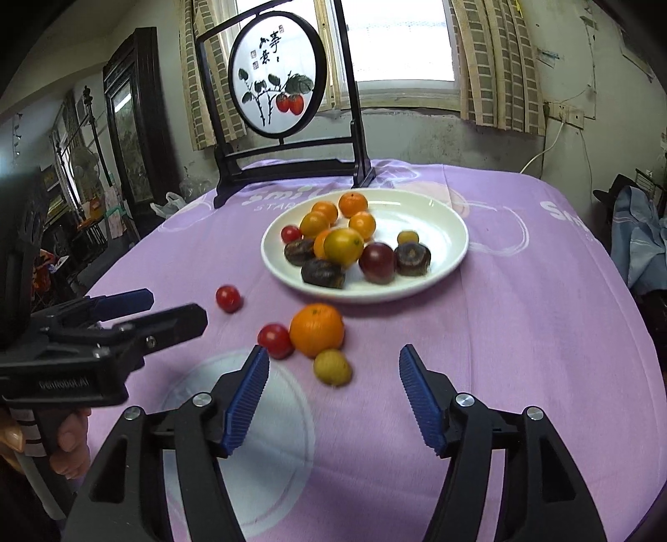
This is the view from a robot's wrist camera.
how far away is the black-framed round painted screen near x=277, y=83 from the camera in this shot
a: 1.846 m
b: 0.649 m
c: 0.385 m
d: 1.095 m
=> c: 0.385 m
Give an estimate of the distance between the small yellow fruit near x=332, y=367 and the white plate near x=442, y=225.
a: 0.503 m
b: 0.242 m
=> b: 0.242 m
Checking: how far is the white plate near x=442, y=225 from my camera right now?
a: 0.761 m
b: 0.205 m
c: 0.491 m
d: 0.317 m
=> d: 0.317 m
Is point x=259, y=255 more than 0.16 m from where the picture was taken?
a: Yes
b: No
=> a: Yes
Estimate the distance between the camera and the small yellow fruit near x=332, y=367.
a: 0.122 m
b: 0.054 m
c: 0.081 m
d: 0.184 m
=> d: 0.184 m
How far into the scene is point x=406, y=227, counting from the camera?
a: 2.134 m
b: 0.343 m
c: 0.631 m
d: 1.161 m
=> b: 0.343 m
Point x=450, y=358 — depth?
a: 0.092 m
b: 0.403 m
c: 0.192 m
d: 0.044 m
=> c: 0.192 m
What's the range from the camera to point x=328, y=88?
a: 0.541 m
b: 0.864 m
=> b: 0.864 m
